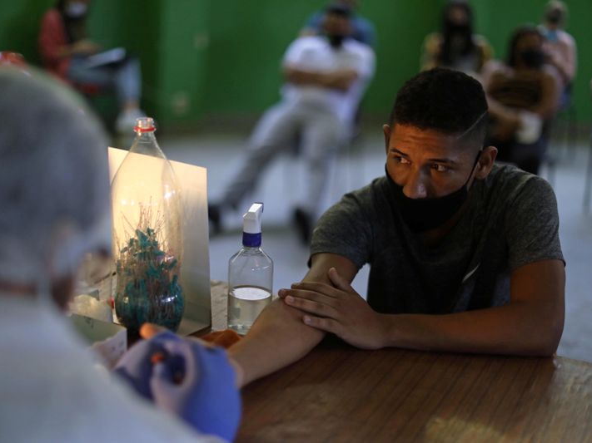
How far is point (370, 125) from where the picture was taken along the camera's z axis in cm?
753

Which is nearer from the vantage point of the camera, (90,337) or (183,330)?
(90,337)

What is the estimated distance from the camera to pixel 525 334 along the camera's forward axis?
1.28 m

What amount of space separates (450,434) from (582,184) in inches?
208

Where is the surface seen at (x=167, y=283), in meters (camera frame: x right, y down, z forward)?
(-0.20, 0.10, 1.25)

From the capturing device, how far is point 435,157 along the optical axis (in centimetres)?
146

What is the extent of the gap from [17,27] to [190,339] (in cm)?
520

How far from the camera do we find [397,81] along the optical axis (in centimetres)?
763

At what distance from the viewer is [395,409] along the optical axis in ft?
3.52

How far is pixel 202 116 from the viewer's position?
6888 mm

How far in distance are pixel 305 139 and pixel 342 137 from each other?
8.7 inches

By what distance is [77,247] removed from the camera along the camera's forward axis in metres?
0.65

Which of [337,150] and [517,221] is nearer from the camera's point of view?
[517,221]

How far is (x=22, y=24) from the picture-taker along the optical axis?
5567mm

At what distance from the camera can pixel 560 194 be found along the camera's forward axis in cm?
556

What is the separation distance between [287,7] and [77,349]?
6.74m

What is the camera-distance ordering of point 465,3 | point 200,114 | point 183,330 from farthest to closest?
point 200,114 → point 465,3 → point 183,330

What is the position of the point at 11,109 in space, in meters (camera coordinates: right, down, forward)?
(-0.22, -0.09, 0.61)

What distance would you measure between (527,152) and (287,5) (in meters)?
3.34

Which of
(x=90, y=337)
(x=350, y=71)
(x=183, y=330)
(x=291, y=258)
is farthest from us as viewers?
(x=350, y=71)

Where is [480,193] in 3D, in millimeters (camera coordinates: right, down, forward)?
(369, -57, 1569)

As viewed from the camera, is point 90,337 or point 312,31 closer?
point 90,337

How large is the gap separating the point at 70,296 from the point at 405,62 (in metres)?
7.21
